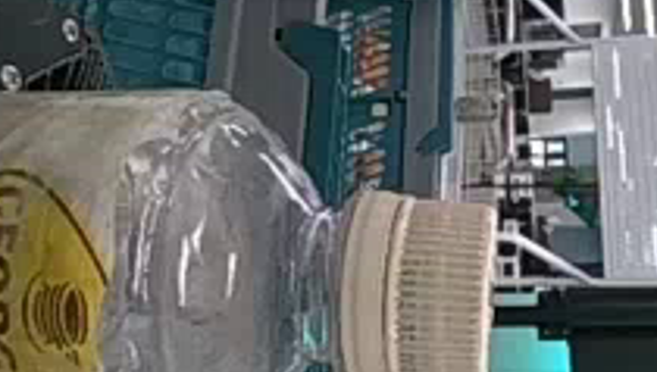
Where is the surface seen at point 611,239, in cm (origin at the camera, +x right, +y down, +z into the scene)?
(66.1, 12.4, 153.5)

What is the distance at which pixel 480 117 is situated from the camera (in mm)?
1689

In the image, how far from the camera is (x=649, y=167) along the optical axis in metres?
1.585

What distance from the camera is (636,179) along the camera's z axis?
158.1 centimetres

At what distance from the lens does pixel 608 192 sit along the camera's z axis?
5.217 feet

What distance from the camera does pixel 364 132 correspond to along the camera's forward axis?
24.43 inches

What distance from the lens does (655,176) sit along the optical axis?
1.570 metres

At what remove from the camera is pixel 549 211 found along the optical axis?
9161 mm

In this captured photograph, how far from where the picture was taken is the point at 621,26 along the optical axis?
322.12 inches

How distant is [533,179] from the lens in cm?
828.5

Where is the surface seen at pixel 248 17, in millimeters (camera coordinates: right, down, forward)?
(-34, -72, 306)

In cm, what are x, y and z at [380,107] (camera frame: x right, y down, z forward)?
(4.8, -6.9, 62.2)
